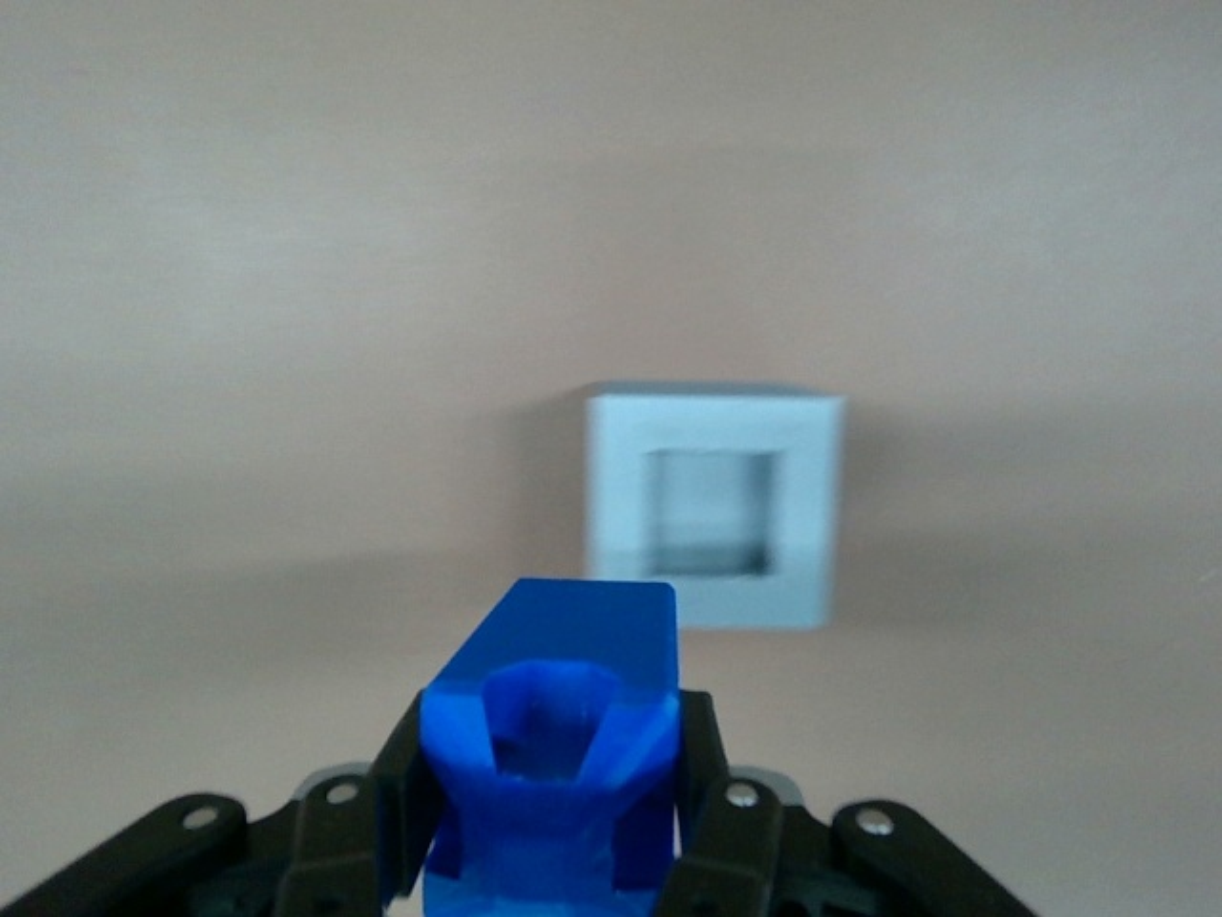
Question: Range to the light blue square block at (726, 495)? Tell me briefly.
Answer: Somewhere near 287 millimeters.

